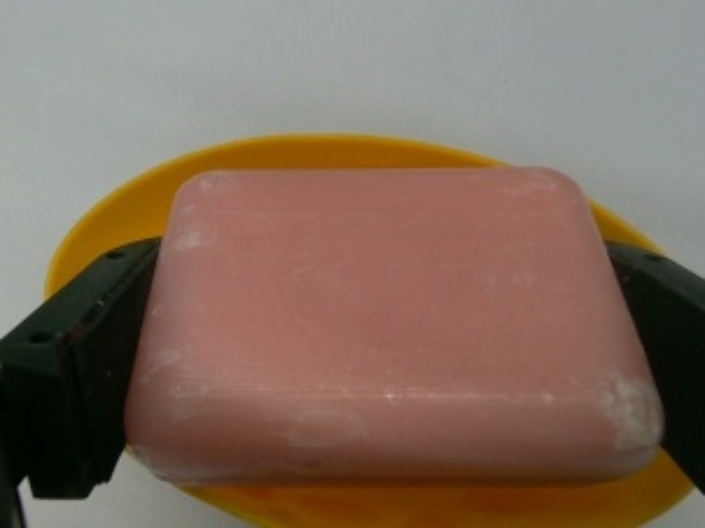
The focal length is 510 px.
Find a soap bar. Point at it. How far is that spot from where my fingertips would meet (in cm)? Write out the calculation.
Where the fingertips would meet: at (372, 286), depth ≈ 11.2 cm
Soap bar: at (391, 342), depth ≈ 7.0 cm
Forward = object depth − fingertip depth = 7.0 − 11.2 = -4.2 cm
Right of the fingertips ≈ -0.1 cm
Down from the fingertips ≈ 0.5 cm
Distance = √(forward² + right² + down²) = √((-4.2)² + (-0.1)² + 0.5²) = 4.2 cm
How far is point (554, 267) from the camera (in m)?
0.077
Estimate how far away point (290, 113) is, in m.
0.179
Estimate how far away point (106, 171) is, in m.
0.174
